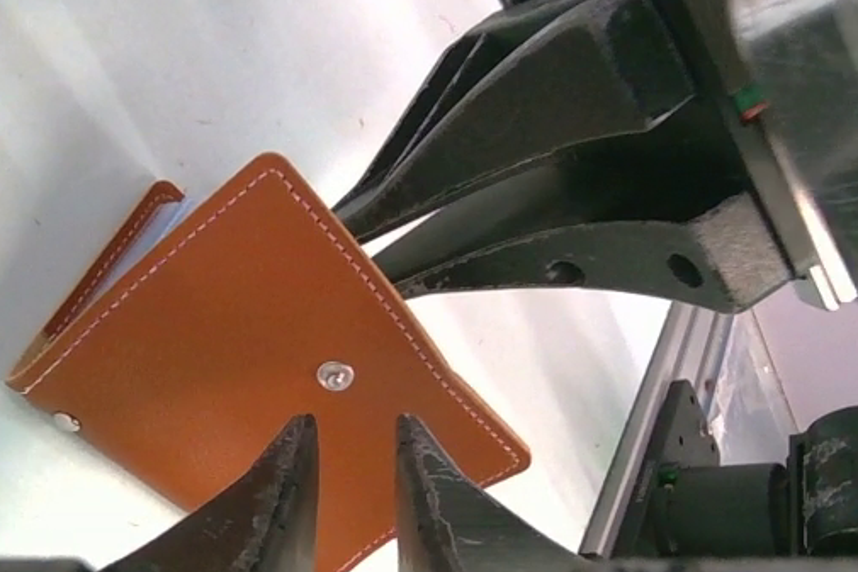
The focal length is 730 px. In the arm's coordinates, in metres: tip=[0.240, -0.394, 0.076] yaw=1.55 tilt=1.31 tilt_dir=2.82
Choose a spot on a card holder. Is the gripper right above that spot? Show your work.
Card holder: pixel (250, 330)
Spot straight below the gripper: (210, 453)
Offset right in the picture ~ -0.008 m (measured in the arm's xy plane; from this camera angle, the point appears right of the landing spot)
Offset up in the picture ~ 0.025 m
Picture right, in the arm's axes = (cos(yaw), sin(yaw)) = (cos(1.55), sin(1.55)) = (0.021, 1.000)
Picture up, in the arm's axes = (-sin(yaw), cos(yaw)) = (-1.000, 0.021)
Move = offset right * picture right + offset up * picture up = -0.008 * (0.021, 1.000) + 0.025 * (-1.000, 0.021) = (-0.025, -0.007) m
New position = tip + move = (0.240, -0.394) + (-0.025, -0.007) = (0.215, -0.401) m
Length of the move = sqrt((-0.025)**2 + (-0.007)**2) = 0.026 m
Lined up (within 0.02 m)? 0.026 >= 0.02, so no
